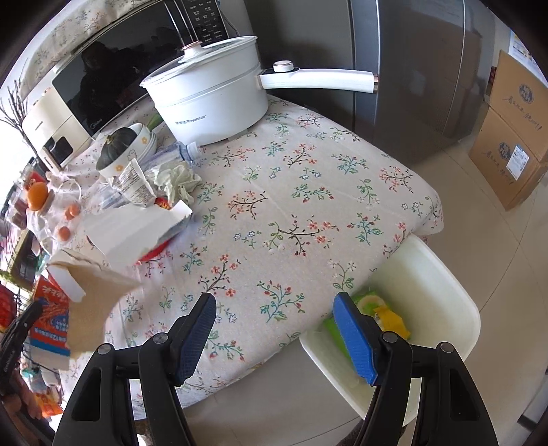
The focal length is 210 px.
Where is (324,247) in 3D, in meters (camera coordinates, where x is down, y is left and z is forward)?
(0.007, -0.055, 0.230)

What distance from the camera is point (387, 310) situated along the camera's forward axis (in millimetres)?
370

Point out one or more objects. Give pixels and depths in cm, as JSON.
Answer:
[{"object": "white bin", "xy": [445, 274], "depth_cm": 22.8}]

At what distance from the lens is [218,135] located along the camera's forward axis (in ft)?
1.12

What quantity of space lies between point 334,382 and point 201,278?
203mm

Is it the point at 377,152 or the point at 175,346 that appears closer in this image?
the point at 175,346

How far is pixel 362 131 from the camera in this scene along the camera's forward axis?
1.390ft

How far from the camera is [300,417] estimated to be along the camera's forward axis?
37.8 cm

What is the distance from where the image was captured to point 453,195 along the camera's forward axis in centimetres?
54.4

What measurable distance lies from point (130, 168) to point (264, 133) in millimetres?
242

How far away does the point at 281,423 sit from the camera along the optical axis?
14.82 inches

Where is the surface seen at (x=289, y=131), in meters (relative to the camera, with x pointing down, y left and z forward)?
(-0.199, -0.025, 0.344)

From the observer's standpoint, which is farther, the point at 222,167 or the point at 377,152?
the point at 222,167

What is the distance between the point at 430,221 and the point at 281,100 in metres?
0.40

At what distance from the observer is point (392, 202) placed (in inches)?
9.37

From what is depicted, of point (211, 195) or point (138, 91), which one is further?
point (138, 91)

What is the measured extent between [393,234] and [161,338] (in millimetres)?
240

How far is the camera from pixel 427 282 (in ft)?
0.89
